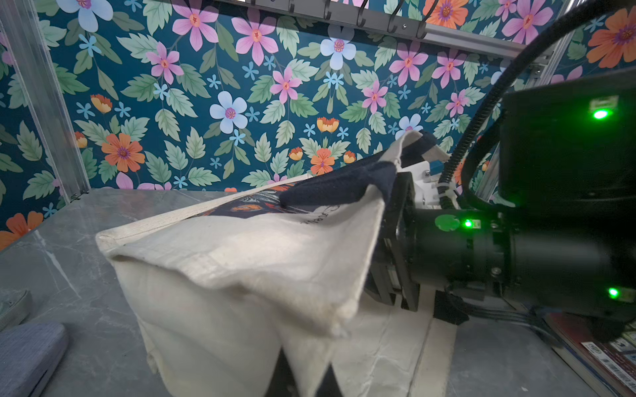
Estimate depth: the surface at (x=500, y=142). 128 mm
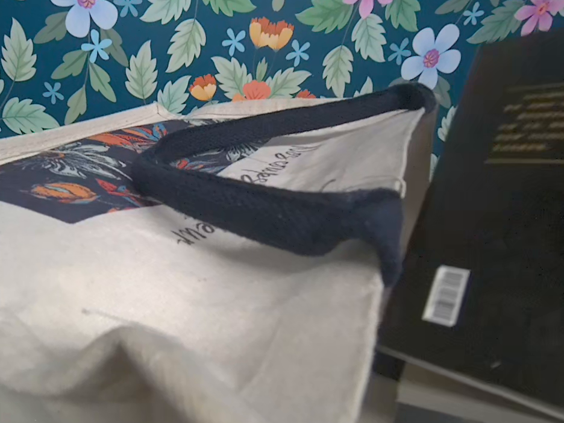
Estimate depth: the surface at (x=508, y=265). 138 mm
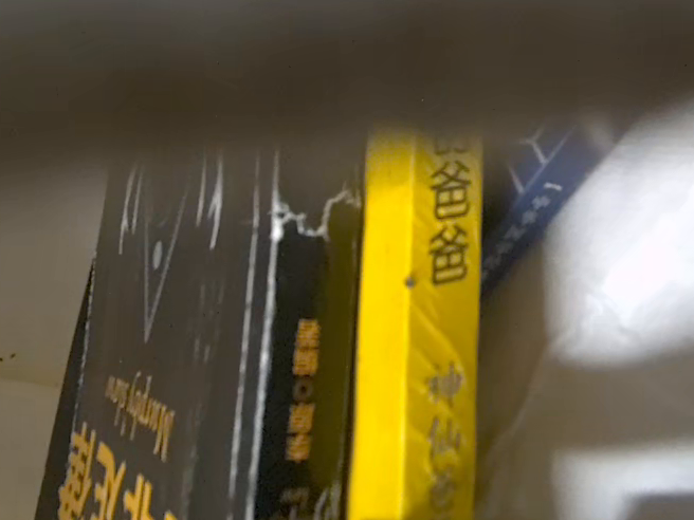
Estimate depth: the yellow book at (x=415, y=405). 99 mm
